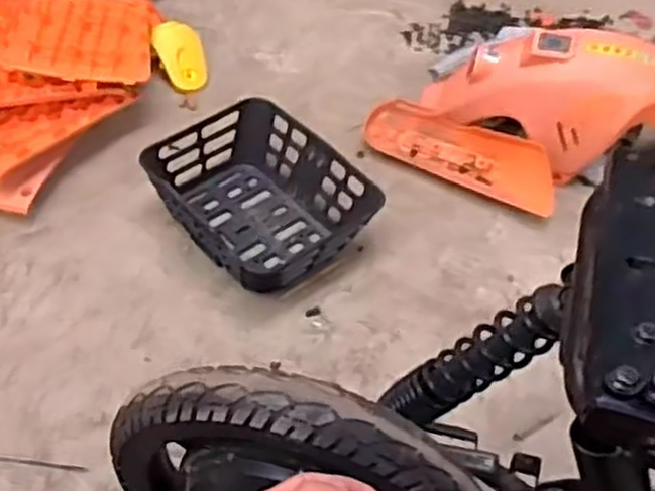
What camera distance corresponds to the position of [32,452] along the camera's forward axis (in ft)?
3.17

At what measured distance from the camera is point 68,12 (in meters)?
1.47

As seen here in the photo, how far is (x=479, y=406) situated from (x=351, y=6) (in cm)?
97.0

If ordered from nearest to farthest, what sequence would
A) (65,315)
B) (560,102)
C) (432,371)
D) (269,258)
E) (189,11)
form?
(432,371), (65,315), (269,258), (560,102), (189,11)

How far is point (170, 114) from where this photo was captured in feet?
4.73

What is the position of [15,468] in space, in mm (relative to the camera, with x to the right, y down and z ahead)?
(-414, 298, 950)

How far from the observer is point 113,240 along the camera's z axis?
122.5 centimetres

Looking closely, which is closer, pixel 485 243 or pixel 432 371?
pixel 432 371

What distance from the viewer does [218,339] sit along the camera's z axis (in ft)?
3.75

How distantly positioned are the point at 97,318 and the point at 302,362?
316mm

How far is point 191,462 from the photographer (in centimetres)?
74.9

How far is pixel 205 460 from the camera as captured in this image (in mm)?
734

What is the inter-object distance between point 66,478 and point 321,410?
49.4 centimetres

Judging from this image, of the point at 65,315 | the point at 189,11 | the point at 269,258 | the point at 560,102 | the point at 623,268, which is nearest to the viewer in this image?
the point at 623,268

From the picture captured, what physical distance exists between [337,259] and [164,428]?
62.1cm

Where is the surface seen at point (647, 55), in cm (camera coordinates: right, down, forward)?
(47.6, -28.7, 137.0)

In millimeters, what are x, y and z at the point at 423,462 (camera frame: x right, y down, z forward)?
(75, 178, 649)

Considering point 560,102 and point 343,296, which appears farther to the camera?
point 560,102

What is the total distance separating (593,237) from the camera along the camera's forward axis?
1.657ft

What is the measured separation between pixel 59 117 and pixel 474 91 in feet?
2.35

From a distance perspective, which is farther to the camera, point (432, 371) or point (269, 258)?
point (269, 258)

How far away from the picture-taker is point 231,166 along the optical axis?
4.553 ft

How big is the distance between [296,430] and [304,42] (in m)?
1.17
